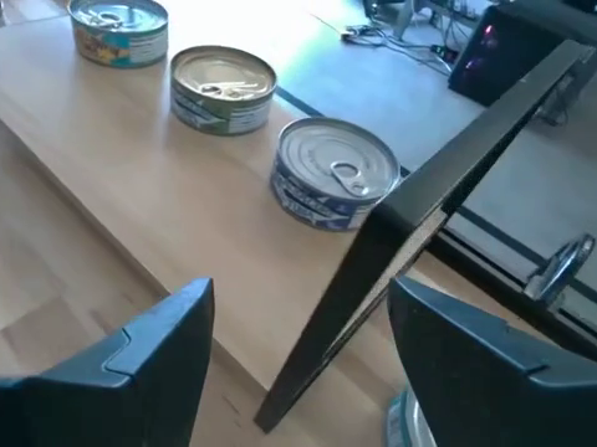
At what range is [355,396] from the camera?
0.810ft

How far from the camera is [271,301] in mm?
230

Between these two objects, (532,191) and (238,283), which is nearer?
(238,283)

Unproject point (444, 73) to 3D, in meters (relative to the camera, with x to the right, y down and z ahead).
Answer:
(0.961, -0.993, 2.744)

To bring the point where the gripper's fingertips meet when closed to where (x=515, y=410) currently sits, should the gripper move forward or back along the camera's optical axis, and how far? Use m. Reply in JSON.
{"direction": "back", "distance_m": 0.047}

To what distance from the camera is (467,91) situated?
2.582 metres

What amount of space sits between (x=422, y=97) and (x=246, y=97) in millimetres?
2360

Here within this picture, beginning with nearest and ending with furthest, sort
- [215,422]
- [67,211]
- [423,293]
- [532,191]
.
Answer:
[423,293]
[215,422]
[67,211]
[532,191]

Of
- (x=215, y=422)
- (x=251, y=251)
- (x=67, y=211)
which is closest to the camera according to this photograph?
(x=215, y=422)

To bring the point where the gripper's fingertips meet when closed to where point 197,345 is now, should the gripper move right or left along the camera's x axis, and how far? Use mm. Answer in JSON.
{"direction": "left", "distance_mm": 24}

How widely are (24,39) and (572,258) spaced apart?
0.492m

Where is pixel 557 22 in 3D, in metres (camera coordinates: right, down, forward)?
(1.356, -1.056, 2.212)

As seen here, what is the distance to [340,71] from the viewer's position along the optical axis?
242.6cm

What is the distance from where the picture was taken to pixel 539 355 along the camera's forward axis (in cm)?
6.7

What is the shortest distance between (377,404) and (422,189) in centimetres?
18.5

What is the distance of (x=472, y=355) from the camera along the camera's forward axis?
0.073m

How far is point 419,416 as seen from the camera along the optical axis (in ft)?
0.720

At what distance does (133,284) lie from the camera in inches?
10.33

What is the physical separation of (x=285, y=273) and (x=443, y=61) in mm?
3044

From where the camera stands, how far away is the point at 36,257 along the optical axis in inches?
10.11

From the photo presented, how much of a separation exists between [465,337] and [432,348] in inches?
0.49

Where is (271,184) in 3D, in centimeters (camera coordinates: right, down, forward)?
(-1.9, -2.8, 28.6)

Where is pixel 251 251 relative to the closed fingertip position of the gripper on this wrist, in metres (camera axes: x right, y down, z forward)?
(-0.032, -0.001, 0.140)

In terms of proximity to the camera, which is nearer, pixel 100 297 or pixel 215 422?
pixel 215 422

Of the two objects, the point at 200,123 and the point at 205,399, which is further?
the point at 200,123

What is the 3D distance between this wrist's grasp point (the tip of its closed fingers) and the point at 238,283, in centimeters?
12.9

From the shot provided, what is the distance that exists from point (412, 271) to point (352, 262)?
0.231 meters
